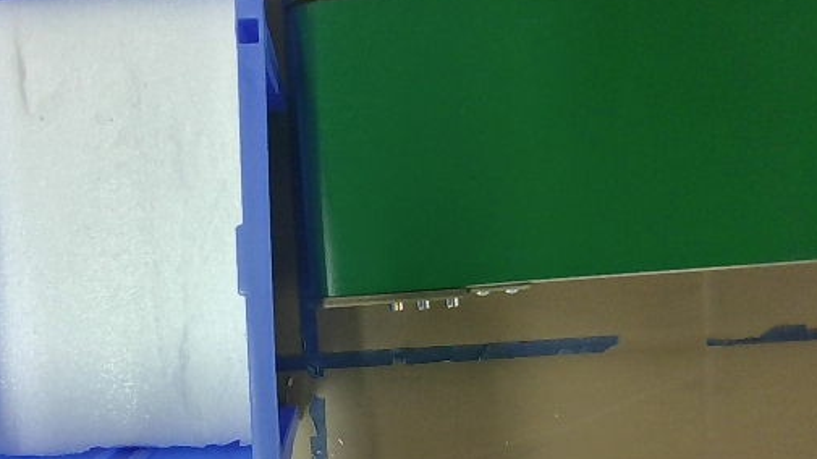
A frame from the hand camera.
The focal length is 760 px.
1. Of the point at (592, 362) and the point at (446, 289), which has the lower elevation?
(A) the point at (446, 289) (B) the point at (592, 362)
B
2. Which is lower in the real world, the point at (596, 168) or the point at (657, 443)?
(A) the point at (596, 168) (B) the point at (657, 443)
B
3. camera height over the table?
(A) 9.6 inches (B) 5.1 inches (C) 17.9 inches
C
